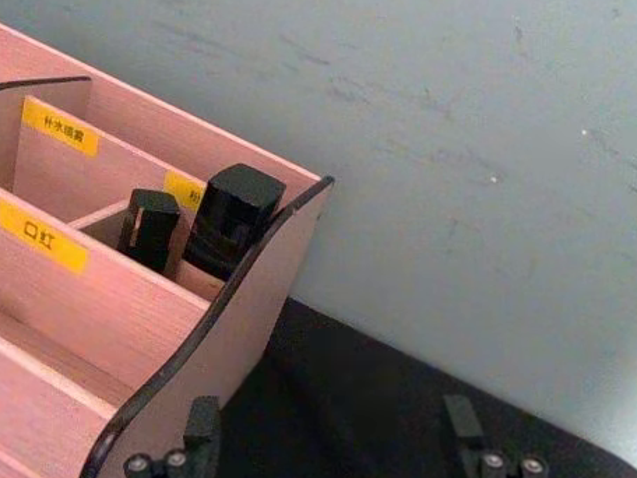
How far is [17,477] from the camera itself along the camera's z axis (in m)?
0.21

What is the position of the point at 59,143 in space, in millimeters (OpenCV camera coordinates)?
(-140, -52, 293)

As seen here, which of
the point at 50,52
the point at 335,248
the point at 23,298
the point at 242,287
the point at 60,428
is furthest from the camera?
the point at 335,248

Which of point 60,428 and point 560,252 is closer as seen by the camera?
point 60,428

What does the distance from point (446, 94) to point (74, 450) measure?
304 millimetres

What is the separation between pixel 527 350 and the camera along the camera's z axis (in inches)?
16.64

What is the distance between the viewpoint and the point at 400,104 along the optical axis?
38.2cm

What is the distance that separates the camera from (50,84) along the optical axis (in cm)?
30.4

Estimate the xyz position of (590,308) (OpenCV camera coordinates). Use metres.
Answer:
(0.196, 0.050, 0.400)

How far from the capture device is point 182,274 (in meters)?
0.24

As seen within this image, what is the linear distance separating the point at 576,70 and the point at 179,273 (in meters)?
0.28

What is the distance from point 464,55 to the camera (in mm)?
360

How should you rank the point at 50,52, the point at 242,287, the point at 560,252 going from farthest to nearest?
the point at 560,252, the point at 50,52, the point at 242,287

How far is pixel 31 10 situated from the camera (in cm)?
42.8

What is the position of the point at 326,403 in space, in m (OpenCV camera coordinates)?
(0.005, 0.106, 0.355)

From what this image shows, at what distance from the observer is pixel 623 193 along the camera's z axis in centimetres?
36.7

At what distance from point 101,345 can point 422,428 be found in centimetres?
22.2

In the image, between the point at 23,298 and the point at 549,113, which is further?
the point at 549,113

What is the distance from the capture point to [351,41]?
0.38 m

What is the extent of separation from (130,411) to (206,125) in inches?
7.53

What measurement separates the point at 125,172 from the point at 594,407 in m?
0.38

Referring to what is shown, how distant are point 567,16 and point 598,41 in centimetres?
2.4
